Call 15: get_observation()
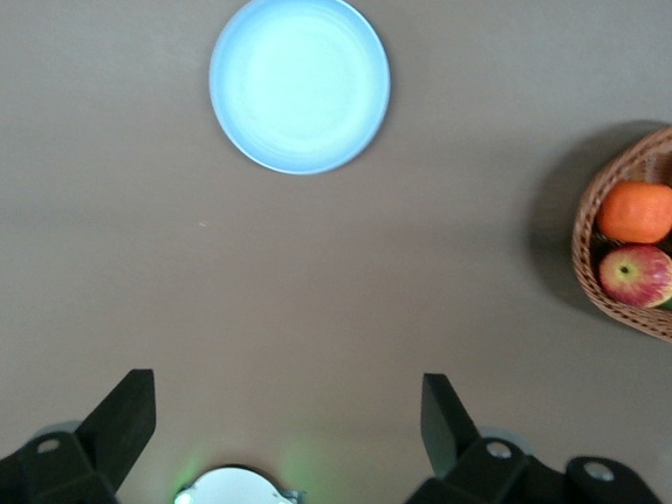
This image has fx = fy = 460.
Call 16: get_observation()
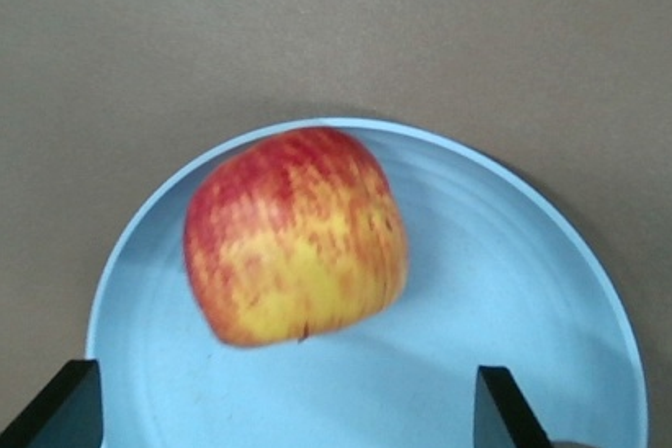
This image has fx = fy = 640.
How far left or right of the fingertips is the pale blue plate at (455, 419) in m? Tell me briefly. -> Maybe 0.057 metres to the right.
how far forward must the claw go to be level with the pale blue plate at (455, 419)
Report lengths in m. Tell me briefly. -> 0.064 metres.
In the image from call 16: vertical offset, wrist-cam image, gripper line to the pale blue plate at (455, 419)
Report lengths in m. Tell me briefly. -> A correction of 0.038 metres down.
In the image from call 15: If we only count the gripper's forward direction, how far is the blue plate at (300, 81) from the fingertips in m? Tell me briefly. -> 0.378 metres forward.
